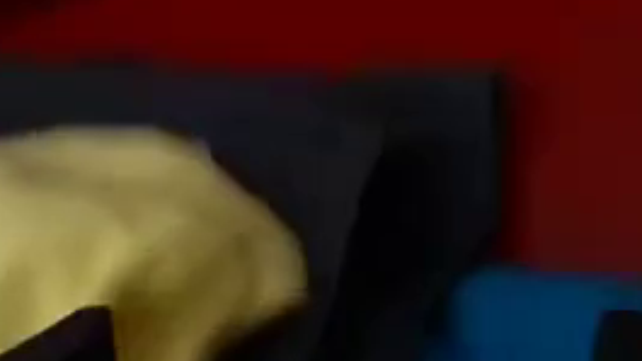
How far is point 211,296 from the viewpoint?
0.185 metres

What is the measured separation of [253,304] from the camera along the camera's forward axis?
19.6 centimetres

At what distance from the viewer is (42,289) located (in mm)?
169

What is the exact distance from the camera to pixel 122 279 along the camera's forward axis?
17.1cm

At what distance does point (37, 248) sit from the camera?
17.2 cm

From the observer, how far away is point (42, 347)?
8.9 centimetres

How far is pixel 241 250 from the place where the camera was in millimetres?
193

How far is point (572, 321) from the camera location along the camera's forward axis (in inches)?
8.80
